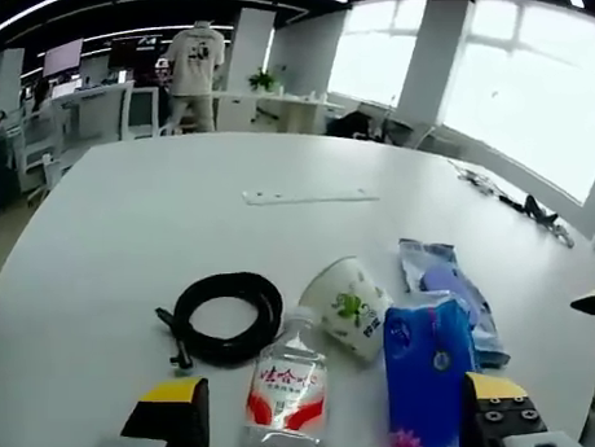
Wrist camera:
### Give the depth of pixel (471, 122) relative to the camera. Tell me briefly.
Approximately 2.20 m.

### How much distance lies between pixel (268, 297) and pixel (471, 122), point to point? Tell me briefly.
It's about 2.83 m.

### Please compute the straight-line distance between pixel (175, 75) and pixel (343, 60). Tell me briefly.
I'd say 2.85 m.

### What depth would a depth sensor at the camera report for pixel (238, 121)? Tell me briefly.
Estimated at 2.98 m.

### From where this photo was taken, how far away is pixel (175, 75)? Tell me briefly.
About 2.03 m from the camera.

### So which is further, pixel (268, 297) or pixel (343, 60)? Tell me briefly.
I think pixel (343, 60).

